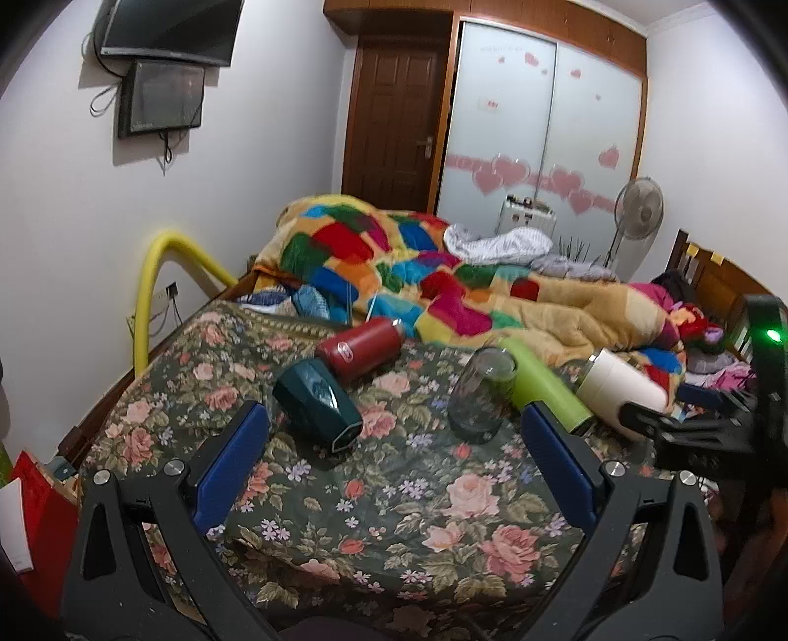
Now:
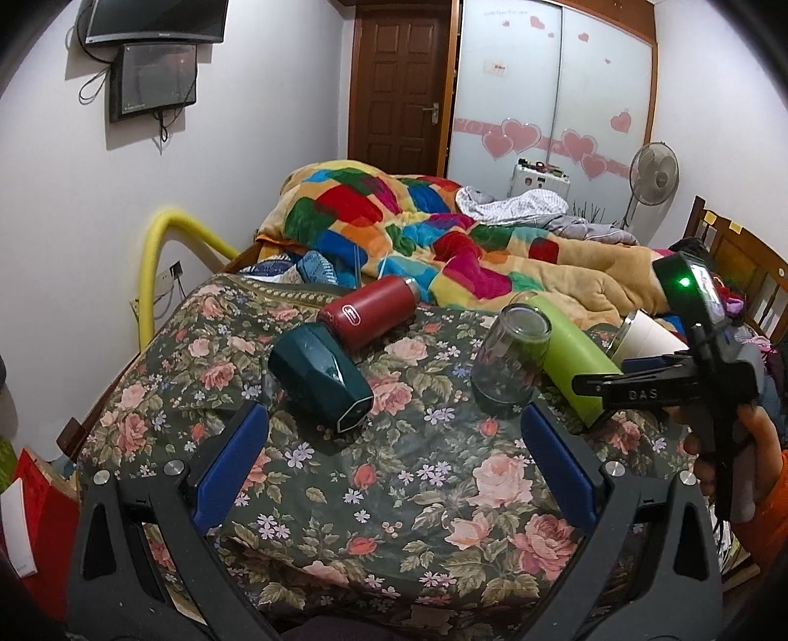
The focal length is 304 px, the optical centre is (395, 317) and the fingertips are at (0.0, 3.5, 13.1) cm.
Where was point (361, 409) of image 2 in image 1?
[352, 433]
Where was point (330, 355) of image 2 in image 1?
[327, 385]
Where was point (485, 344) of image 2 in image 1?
[461, 380]
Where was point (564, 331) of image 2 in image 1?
[532, 369]
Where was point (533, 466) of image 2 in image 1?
[501, 483]
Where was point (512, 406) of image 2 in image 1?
[483, 433]
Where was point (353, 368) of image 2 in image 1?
[346, 397]
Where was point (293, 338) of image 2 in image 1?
[295, 370]
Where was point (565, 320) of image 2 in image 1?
[533, 359]
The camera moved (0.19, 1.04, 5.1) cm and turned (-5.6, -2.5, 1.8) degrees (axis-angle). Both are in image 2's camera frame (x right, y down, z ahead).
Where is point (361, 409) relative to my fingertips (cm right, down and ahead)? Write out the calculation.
Same point in image 1: (352, 433)
Lens distortion: small
With the camera's turn undone = (352, 433) rotated by (5.6, 2.5, -1.8) degrees = (370, 401)
Shift in x = 370 − 361 = 9 px, too small to triangulate
Estimated depth ≈ 25.4 cm
Right of the camera ≈ -2.9 cm
Down from the camera ≈ 8.0 cm
From the fingertips = (right, down, depth) − fingertips = (-2.9, 8.0, 25.4) − (0.0, 3.5, 13.1) = (-2.9, 4.5, 12.3) cm
Between the fingers? no
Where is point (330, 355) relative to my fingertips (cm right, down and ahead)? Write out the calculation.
Same point in image 1: (327, 385)
Lens distortion: too large to triangulate
Estimated depth ≈ 25.9 cm
Right of the camera = (x − centre x) × depth ÷ focal length = (330 − 395) × 25.9 ÷ 304 = -5.5 cm
Down from the camera = (y − centre y) × depth ÷ focal length = (355 − 317) × 25.9 ÷ 304 = 3.2 cm
From the fingertips = (right, down, depth) − fingertips = (-5.5, 3.2, 25.9) − (0.0, 3.5, 13.1) = (-5.5, -0.3, 12.8) cm
Between the fingers? no
